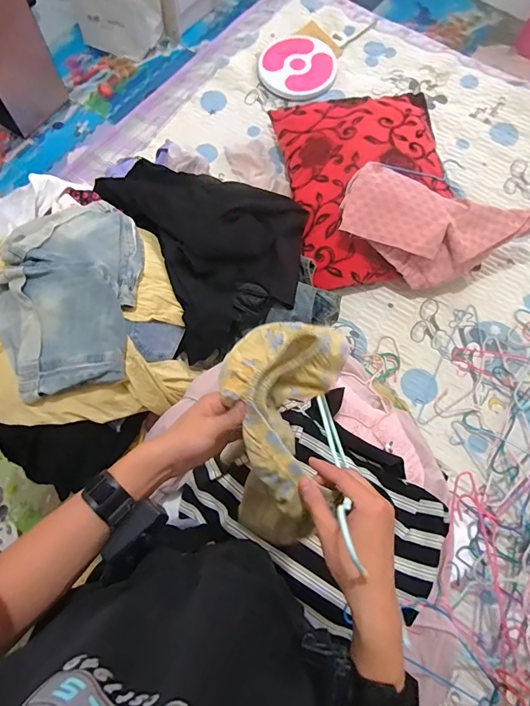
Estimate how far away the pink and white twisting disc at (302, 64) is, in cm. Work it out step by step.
Endpoints: (257, 68), (337, 68)
Physical size ≈ 27.0 cm
Apparent size = 337 − 257 = 80 px
Focal length ≈ 410 px
Depth = focal length × physical size ÷ apparent size = 410 × 27.0 ÷ 80 = 138.4 cm
